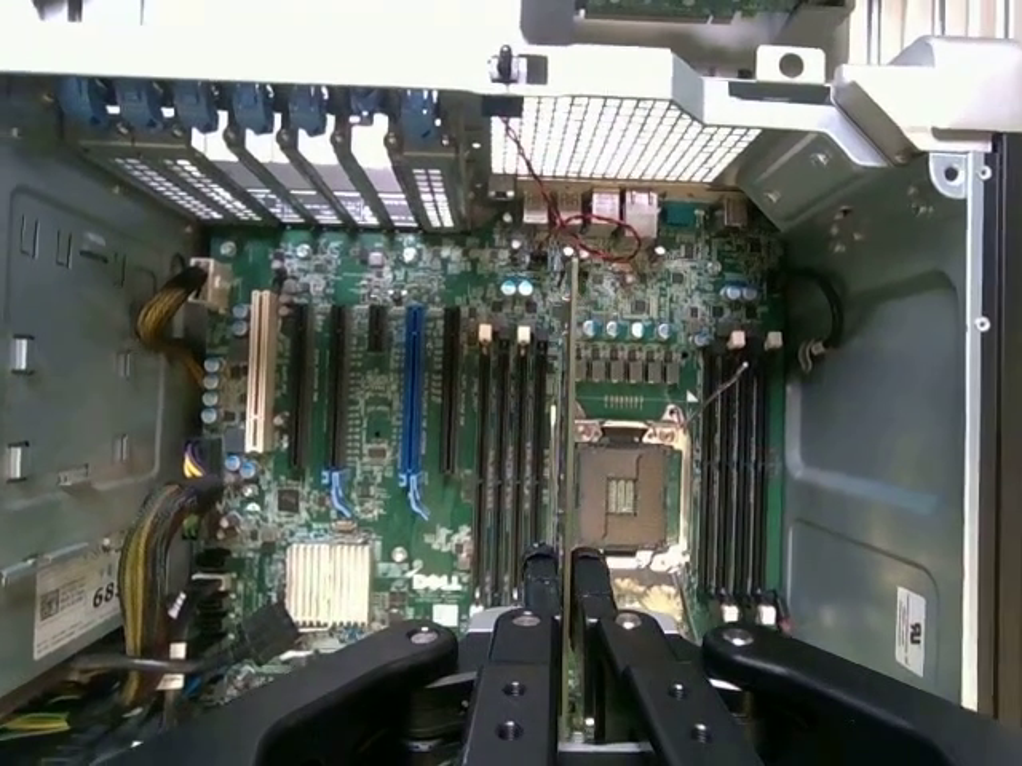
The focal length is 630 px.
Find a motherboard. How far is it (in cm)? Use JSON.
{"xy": [400, 382], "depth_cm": 34.8}
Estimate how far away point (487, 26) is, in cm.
37.3
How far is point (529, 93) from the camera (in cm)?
20.4
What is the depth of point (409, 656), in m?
0.096
